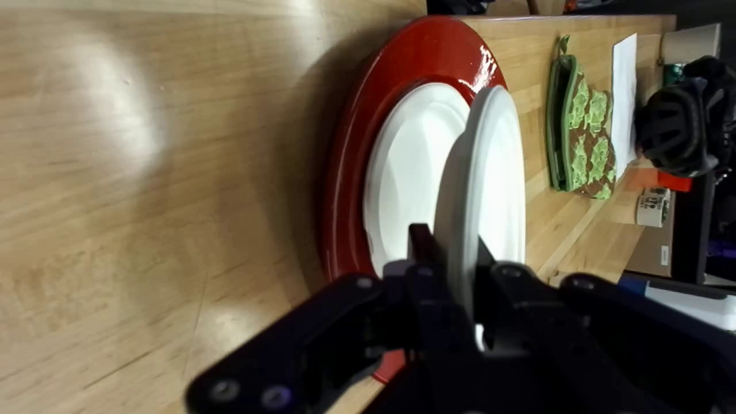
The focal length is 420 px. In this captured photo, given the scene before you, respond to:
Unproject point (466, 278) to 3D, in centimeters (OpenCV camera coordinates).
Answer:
(3.1, 2.3, 13.4)

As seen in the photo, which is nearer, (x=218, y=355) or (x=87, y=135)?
(x=87, y=135)

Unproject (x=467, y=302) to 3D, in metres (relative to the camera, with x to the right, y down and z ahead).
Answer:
(0.031, 0.030, 0.134)

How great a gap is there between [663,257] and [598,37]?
1782 millimetres

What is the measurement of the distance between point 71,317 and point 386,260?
0.164 m

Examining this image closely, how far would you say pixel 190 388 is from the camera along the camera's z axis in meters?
0.080

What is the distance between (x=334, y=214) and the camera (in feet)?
0.690

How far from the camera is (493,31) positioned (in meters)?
0.381

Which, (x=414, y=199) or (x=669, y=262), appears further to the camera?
(x=669, y=262)

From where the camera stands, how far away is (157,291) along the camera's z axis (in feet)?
0.558

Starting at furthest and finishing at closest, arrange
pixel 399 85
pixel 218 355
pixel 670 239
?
pixel 670 239 > pixel 399 85 > pixel 218 355

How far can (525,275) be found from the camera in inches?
4.97

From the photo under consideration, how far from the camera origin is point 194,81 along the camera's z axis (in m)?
0.174

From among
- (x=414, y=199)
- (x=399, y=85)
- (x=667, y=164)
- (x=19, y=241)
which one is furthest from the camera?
(x=667, y=164)

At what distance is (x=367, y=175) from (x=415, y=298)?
0.469ft

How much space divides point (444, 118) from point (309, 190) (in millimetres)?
129

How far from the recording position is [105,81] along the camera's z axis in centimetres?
15.0

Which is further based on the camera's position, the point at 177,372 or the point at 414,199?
the point at 414,199

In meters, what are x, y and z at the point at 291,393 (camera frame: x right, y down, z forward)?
(-0.015, 0.037, 0.083)

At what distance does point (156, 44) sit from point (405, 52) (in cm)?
13.6

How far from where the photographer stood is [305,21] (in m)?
0.215

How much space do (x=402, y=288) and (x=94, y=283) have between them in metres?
0.113

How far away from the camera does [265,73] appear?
0.200m
